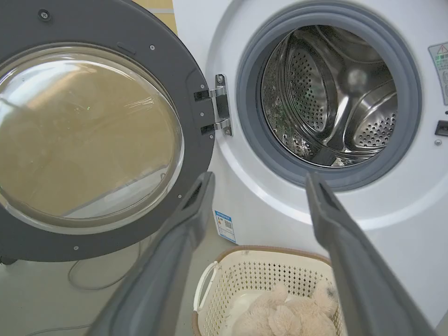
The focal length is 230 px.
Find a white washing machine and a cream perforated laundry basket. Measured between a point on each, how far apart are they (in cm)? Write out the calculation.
White washing machine: pixel (384, 94), depth ≈ 66.1 cm
Cream perforated laundry basket: pixel (249, 267), depth ≈ 59.4 cm
Offset across the image ≈ 61.8 cm
Depth offset = 66.1 - 59.4 = 6.7 cm
Straight-line distance = √(offset across the image² + depth offset²) = √(61.8² + 6.7²) = 62.2 cm
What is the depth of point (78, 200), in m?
0.384
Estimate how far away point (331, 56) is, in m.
0.696
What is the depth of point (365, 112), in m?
0.714
